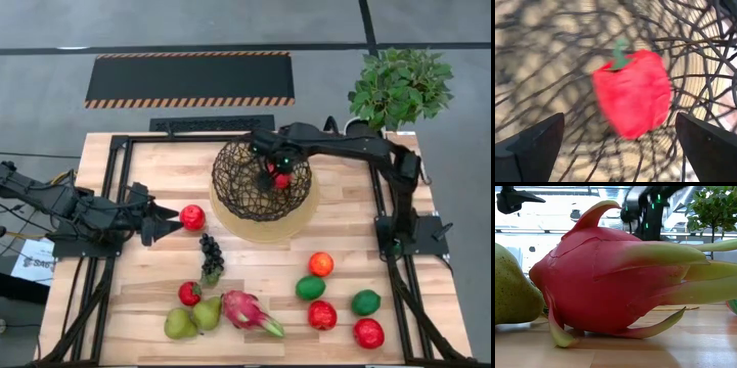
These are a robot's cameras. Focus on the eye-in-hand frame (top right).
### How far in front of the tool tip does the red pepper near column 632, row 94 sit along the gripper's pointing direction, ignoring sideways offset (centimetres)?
about 5.0 cm

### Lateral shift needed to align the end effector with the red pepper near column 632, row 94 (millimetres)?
right by 17 mm

